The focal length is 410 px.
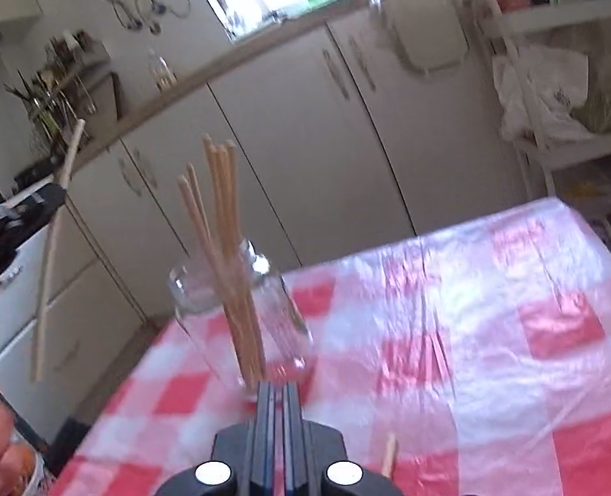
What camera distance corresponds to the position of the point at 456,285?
1.072 feet

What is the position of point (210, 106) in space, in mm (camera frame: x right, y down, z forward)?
(-262, -406, 1078)

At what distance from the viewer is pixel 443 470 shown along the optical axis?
18.6 cm

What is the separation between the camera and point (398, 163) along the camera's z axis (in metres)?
1.03

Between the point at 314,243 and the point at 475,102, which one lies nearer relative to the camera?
the point at 475,102

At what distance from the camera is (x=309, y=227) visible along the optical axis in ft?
3.94

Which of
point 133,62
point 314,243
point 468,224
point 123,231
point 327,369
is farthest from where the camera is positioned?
point 133,62

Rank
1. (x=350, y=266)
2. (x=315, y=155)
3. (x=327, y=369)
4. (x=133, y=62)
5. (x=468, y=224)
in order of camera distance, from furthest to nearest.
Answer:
(x=133, y=62), (x=315, y=155), (x=350, y=266), (x=468, y=224), (x=327, y=369)

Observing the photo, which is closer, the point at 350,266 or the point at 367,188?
the point at 350,266

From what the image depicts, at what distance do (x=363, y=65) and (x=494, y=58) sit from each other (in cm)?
32.1

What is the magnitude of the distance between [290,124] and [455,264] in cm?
80.7

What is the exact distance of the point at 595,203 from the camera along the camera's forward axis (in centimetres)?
74.7

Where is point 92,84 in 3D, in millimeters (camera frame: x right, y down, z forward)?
(-974, -801, 1600)

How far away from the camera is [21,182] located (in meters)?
1.40

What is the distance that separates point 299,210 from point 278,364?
91.5cm

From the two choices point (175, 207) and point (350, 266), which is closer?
point (350, 266)

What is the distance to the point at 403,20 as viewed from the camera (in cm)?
74.6

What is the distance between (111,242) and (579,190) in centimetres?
149.5

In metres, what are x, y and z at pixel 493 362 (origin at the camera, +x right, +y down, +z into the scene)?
(0.125, 0.071, 0.237)

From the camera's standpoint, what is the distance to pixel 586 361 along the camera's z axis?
19.7 centimetres

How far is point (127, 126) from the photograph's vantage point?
115.5cm

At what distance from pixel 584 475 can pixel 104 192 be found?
4.810 ft

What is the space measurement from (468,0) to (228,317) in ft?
2.82
